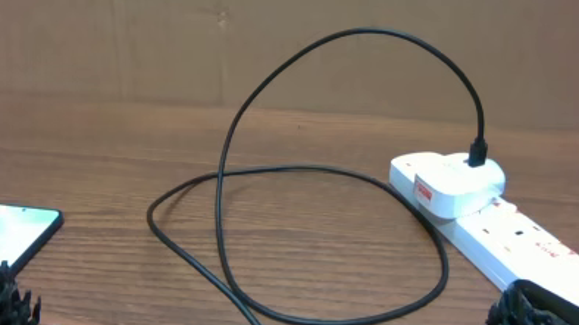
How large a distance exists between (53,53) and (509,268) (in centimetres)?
61.2

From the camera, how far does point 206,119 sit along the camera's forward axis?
608 millimetres

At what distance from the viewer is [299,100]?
629 mm

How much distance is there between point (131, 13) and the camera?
1.980 feet

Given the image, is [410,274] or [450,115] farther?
[450,115]

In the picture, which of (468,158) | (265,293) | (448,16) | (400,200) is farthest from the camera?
(448,16)

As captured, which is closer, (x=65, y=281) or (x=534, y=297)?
(x=534, y=297)

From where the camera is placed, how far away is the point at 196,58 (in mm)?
620

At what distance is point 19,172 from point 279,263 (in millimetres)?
303

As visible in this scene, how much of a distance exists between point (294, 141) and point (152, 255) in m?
0.23

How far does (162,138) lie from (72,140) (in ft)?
0.35

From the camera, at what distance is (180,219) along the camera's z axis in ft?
1.40

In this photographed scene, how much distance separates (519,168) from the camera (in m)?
0.52

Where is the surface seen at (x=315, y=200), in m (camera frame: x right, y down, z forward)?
(0.024, 0.035, 0.455)

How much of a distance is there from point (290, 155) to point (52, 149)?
272 millimetres

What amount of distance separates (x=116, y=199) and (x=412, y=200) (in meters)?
0.28

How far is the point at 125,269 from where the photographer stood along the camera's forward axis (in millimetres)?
369

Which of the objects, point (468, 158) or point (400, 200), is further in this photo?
point (400, 200)

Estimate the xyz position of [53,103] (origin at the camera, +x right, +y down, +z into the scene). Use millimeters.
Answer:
(-331, -82, 650)

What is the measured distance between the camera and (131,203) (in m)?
0.45

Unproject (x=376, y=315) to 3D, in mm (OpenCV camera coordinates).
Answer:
(59, 103, 333)

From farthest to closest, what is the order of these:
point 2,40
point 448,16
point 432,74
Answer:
point 2,40, point 432,74, point 448,16

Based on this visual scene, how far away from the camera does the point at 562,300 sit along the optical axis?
8.4 cm
